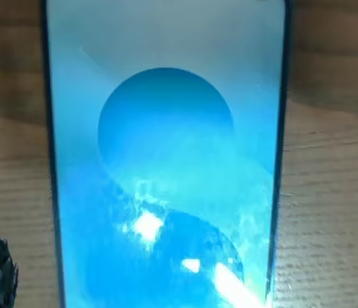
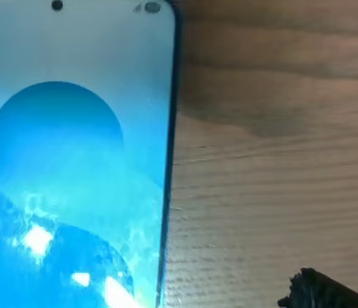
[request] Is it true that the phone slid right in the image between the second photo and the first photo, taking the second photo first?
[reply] yes
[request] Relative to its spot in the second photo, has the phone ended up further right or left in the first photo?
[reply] right
